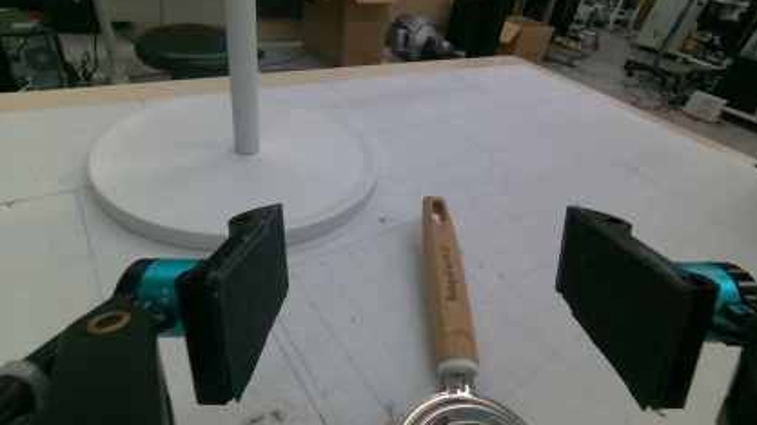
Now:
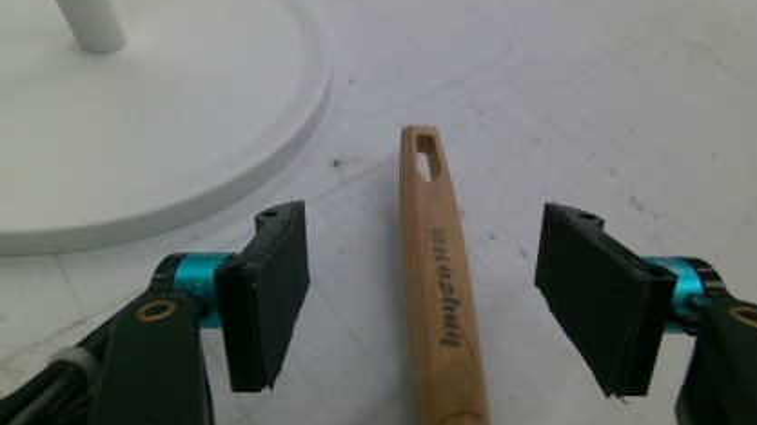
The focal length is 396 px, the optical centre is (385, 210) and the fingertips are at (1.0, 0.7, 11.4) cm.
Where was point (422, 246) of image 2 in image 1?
[436, 258]
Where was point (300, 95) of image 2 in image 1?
[360, 181]
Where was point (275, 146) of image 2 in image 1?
[346, 206]
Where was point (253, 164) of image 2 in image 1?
[334, 214]
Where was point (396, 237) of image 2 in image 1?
[420, 258]
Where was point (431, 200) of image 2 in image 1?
[441, 232]
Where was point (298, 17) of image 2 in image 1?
[358, 140]
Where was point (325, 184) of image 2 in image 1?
[376, 230]
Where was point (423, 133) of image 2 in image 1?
[436, 199]
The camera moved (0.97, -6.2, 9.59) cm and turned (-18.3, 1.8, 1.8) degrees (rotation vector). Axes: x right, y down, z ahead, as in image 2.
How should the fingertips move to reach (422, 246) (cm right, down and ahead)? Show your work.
Match in image 1: (436, 258)
Lens distortion: small
With the camera's turn undone = (436, 258) rotated by (18.3, -1.8, -1.8) degrees = (423, 129)
Parallax in y = 129 − 246 = -117 px
Pixels from centre = 129 − 210 = -81 px
Depth = (focal length × move down − pixels from centre × move ahead) ÷ parallax = (396 × (-6.2) − (-81) × 9.59) ÷ (-117) = (-2455.2 − (-776.79)) ÷ (-117) = -1678.41 ÷ (-117) = 14.3 cm
Right of the camera = (x − centre x) × depth ÷ focal length = (422 − 385) × 14.3 ÷ 396 = 1.3 cm
Down from the camera = (y − centre y) × depth ÷ focal length = (246 − 210) × 14.3 ÷ 396 = 1.3 cm
Offset = (right, down, depth) − fingertips = (1.3, 1.3, 14.3) − (1.0, 0.7, 11.4) = (0.3, 0.6, 2.9) cm
Would the fingertips close on that exact spot? no
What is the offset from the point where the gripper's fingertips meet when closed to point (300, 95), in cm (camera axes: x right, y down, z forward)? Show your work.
Match in image 1: (360, 181)
Lens distortion: small
With the camera's turn undone = (360, 181) rotated by (18.3, -1.8, -1.8) degrees = (342, 47)
Parallax in y = 47 − 95 = -48 px
Pixels from centre = 47 − 210 = -163 px
Depth = (focal length × move down − pixels from centre × move ahead) ÷ parallax = (396 × (-6.2) − (-163) × 9.59) ÷ (-48) = (-2455.2 − (-1563.17)) ÷ (-48) = -892.03 ÷ (-48) = 18.6 cm
Right of the camera = (x − centre x) × depth ÷ focal length = (300 − 385) × 18.6 ÷ 396 = -4.0 cm
Down from the camera = (y − centre y) × depth ÷ focal length = (95 − 210) × 18.6 ÷ 396 = -5.4 cm
Offset = (right, down, depth) − fingertips = (-4.0, -5.4, 18.6) − (1.0, 0.7, 11.4) = (-5.0, -6.1, 7.2) cm
Would the fingertips close on that exact spot? no
